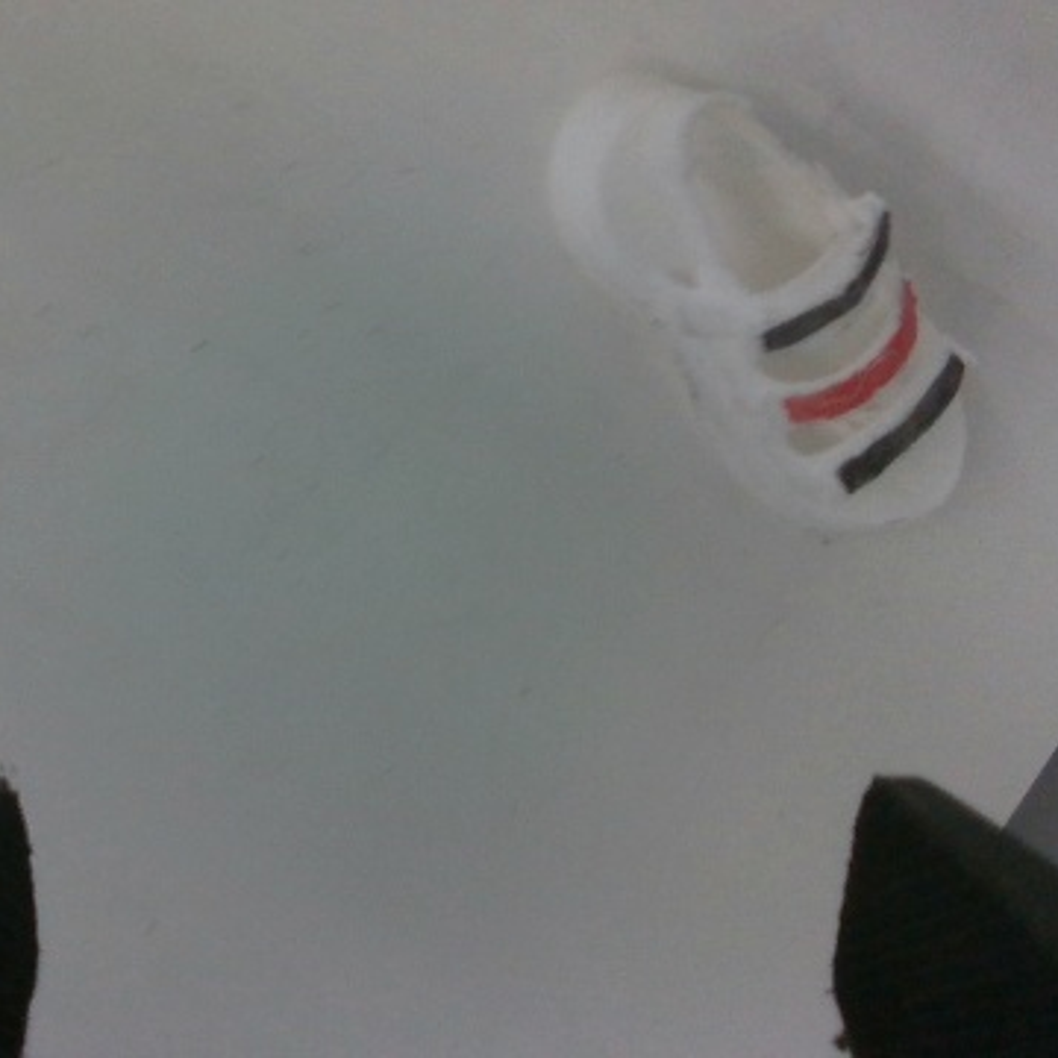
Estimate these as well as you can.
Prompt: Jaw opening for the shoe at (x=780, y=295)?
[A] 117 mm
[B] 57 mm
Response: [B] 57 mm

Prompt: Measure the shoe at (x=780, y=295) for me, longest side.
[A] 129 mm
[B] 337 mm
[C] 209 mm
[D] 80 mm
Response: [A] 129 mm

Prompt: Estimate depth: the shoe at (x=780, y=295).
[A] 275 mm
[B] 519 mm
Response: [A] 275 mm

